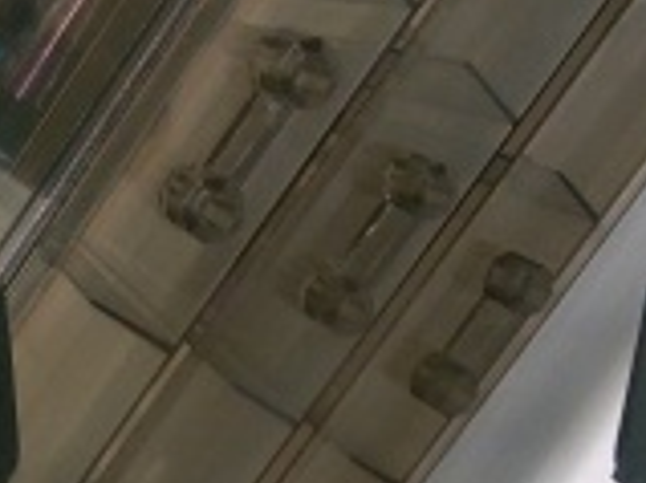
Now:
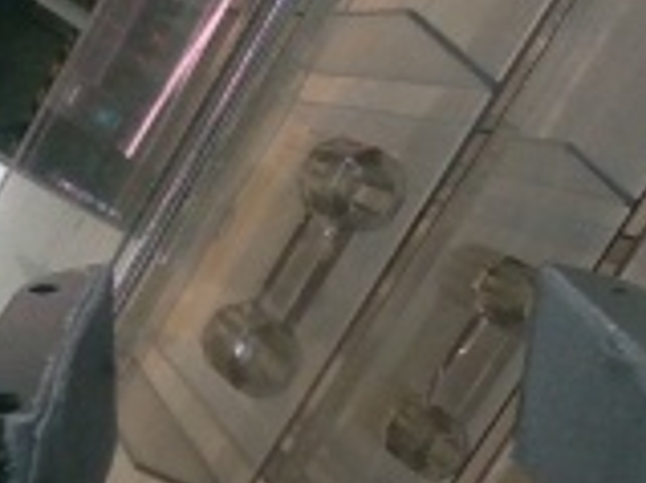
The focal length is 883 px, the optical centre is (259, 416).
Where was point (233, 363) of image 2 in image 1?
[185, 212]
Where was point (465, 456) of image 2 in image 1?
[369, 320]
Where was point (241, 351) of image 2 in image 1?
[192, 202]
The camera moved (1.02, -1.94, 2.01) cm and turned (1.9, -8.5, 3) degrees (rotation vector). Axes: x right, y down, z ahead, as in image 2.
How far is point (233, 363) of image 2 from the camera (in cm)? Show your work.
Same point in image 1: (185, 212)
Lens distortion: small
Corrected for the turn = (185, 212) rotated by (-1.9, 8.5, -3) degrees = (307, 244)
Shift in y = 244 - 363 = -119 px
Pixels from centre = 244 - 416 = -172 px
Depth = (focal length * move down - pixels from centre * move ahead) / shift = (883 * (-1.94) - (-172) * 2.01) / (-119) = (-1713.02 - (-345.72)) / (-119) = -1367.3 / (-119) = 11.5 cm
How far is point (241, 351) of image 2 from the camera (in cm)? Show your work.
Same point in image 1: (192, 202)
Lens distortion: small
Corrected for the turn = (192, 202) rotated by (-1.9, 8.5, -3) degrees = (313, 233)
Shift in y = 233 - 351 = -118 px
Pixels from centre = 233 - 416 = -183 px
Depth = (focal length * move down - pixels from centre * move ahead) / shift = (883 * (-1.94) - (-183) * 2.01) / (-118) = (-1713.02 - (-367.83)) / (-118) = -1345.19 / (-118) = 11.4 cm
